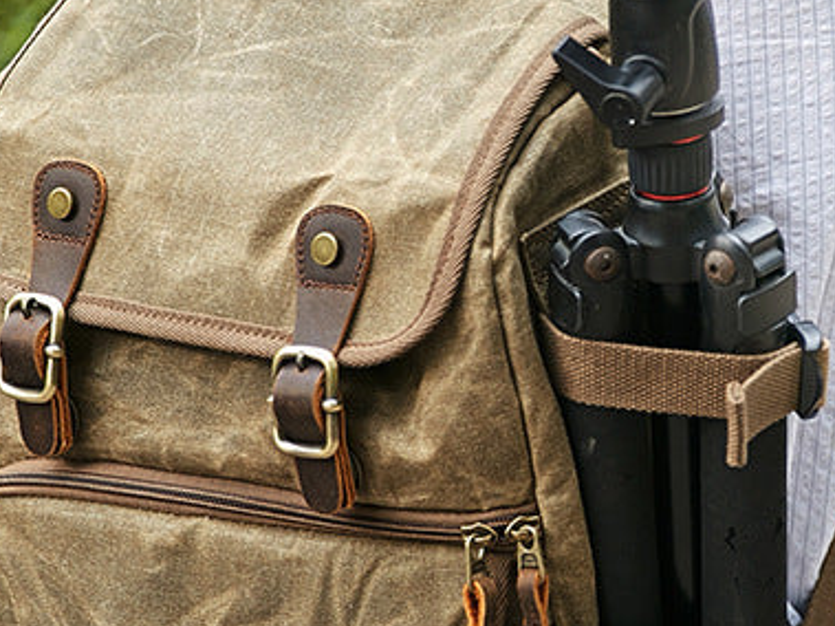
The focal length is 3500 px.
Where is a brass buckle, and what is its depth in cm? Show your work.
Location: (49, 347)
Edges: (31, 404), (40, 294)
Apparent span = sqrt((40 - 31)^2 + (404 - 294)^2) = 110 px
True span: about 4.2 cm
Distance from the camera = focal length * true span / apparent span = 3500 * 4.2 / 110 = 133.6 cm
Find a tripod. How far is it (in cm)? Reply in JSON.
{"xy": [668, 298], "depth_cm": 124.3}
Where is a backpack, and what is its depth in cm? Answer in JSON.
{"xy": [360, 417], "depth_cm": 126.6}
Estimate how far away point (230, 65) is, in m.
1.304
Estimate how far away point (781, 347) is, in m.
1.242
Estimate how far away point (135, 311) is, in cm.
129.5
